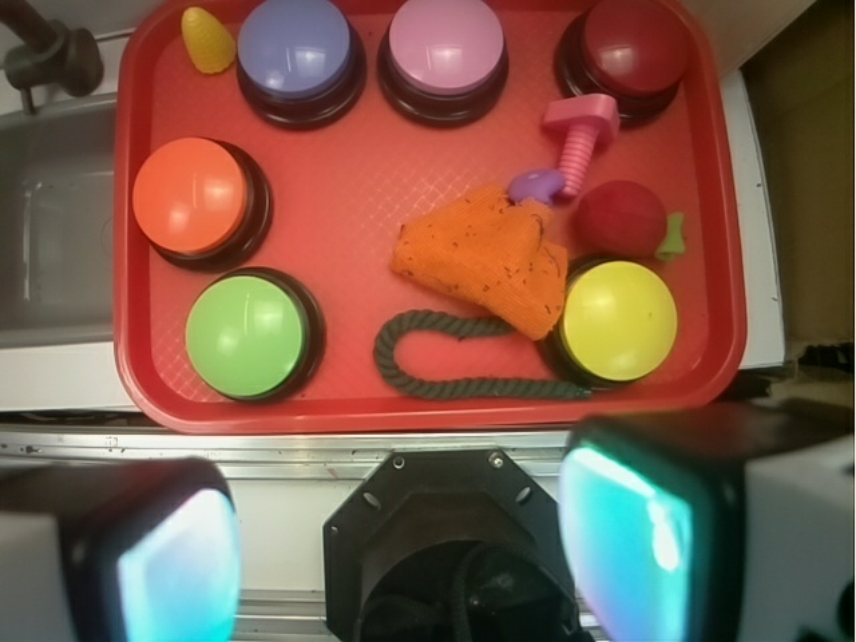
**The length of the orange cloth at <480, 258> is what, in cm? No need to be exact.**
10 centimeters

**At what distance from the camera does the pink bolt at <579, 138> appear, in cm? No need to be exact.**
27 centimeters

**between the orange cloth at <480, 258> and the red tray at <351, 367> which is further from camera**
The red tray

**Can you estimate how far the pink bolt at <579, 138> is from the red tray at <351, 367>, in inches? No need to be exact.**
8 inches

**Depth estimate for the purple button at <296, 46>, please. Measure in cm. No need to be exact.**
26 centimeters

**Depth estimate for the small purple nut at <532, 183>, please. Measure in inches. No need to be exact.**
10 inches

